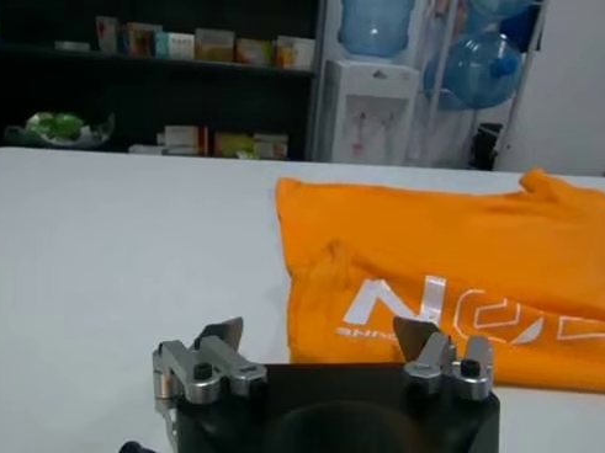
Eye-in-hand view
Operator: From this vantage point, how far off is the point at column 574, row 170 in m? Answer in JSON.
Robot: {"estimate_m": 2.131}
Operator: Which is closer to where the photo was taken from, the point at column 40, row 339 or the point at column 166, row 75? Answer in JSON.
Robot: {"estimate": "point at column 40, row 339"}
Operator: What's the range from the camera to the point at column 573, row 218 in m? Answer in JSON.
Robot: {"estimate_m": 0.473}
Operator: In the actual world, the point at column 385, row 74 is how far from the point at column 339, row 355 in m? Answer in JSON.
Robot: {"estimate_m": 1.385}
Operator: Tell me how far into the scene the point at column 111, row 379 sits, measured from the camera. Give it in m. Answer in JSON.
Robot: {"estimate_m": 0.214}
Operator: how far away is the point at column 339, row 355 from the camera in this shot
Give it in m. Answer in JSON.
Robot: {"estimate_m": 0.234}
